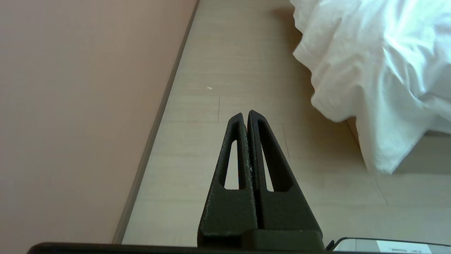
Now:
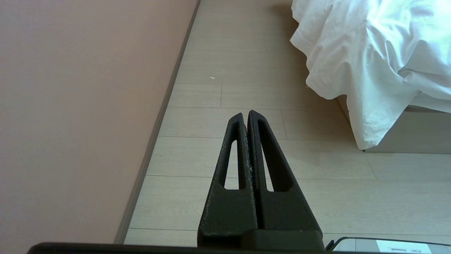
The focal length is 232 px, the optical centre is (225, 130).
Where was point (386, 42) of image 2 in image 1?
[406, 65]
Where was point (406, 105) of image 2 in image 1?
[425, 130]
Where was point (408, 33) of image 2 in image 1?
[432, 54]
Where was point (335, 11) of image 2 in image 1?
[345, 25]
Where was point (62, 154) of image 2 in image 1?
[25, 202]
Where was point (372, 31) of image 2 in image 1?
[390, 52]
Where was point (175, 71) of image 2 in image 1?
[170, 81]
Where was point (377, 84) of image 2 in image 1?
[394, 109]
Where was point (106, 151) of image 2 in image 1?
[87, 184]
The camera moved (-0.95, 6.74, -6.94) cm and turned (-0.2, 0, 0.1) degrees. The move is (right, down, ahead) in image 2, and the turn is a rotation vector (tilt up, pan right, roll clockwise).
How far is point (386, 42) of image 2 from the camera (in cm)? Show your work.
In image 1: (406, 65)
Lens distortion: small
With the camera's turn undone = (406, 65) rotated by (0.2, 0, -0.1) degrees = (406, 64)
Disparity in y = 64 - 42 = 22 px
Pixels from centre = 64 - 130 = -66 px
Depth = (focal length · move down - pixels from centre · move ahead) / disparity = (232 · 6.74 - (-66) · (-6.94)) / 22 = (1563.68 - 458.04) / 22 = 1105.64 / 22 = 50.3 cm
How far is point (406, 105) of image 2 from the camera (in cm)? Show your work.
In image 1: (425, 130)
Lens distortion: small
With the camera's turn undone = (425, 130) rotated by (0.2, 0, -0.1) degrees = (425, 129)
Disparity in y = 129 - 105 = 24 px
Pixels from centre = 129 - 130 = -1 px
Depth = (focal length · move down - pixels from centre · move ahead) / disparity = (232 · 6.74 - (-1) · (-6.94)) / 24 = (1563.68 - 6.94) / 24 = 1556.74 / 24 = 64.9 cm
